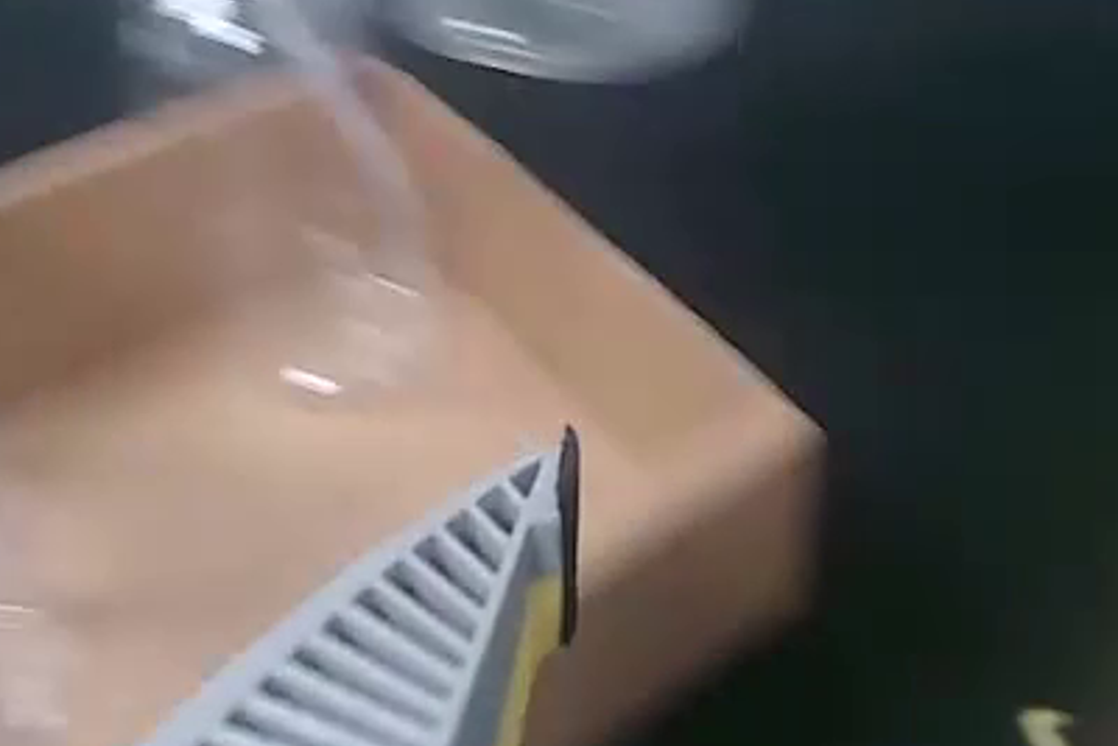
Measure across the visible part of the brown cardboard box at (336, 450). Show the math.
Real size: about 14.3 cm
Edge pixels: (7, 594), (675, 302)
Size in the image = sqrt((675 - 7)^2 + (594 - 302)^2) = 729 px
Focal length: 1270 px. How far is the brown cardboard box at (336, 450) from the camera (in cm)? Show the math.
Distance = focal length * real size / size in the image = 1270 * 14.3 / 729 = 24.9 cm
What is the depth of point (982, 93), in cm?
37.3
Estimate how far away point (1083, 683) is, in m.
0.23
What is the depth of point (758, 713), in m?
0.22
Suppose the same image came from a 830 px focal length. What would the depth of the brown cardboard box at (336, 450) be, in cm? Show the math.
Distance = focal length * real size / size in the image = 830 * 14.3 / 729 = 16.3 cm
